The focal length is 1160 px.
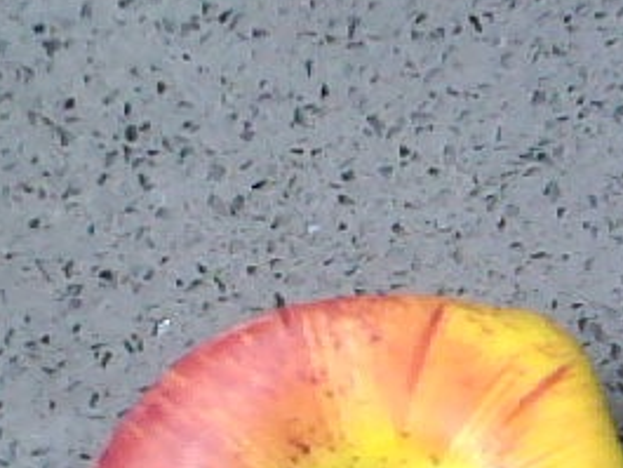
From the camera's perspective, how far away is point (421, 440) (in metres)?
0.12

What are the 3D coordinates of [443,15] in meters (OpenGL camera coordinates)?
(0.023, 0.039, -0.206)

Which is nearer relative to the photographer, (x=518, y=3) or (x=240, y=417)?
(x=240, y=417)

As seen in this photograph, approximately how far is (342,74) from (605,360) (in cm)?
6.7

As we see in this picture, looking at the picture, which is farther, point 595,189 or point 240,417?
point 595,189

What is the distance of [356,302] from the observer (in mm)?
129

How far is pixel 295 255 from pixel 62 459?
0.158 feet

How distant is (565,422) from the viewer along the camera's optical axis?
0.12 m

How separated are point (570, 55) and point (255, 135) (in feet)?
0.19

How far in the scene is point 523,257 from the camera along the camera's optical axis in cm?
19.2

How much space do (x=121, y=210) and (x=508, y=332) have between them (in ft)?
0.29

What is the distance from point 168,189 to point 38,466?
49 mm

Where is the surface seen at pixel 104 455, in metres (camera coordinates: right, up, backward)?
(-0.022, -0.024, -0.130)

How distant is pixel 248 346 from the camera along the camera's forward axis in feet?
0.42

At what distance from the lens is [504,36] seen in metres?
0.20

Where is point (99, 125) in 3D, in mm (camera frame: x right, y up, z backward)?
(-34, 18, -200)

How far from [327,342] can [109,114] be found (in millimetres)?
90

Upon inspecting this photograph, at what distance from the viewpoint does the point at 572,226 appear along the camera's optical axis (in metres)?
0.19

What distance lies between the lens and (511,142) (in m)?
0.20

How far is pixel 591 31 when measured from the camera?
8.07 inches
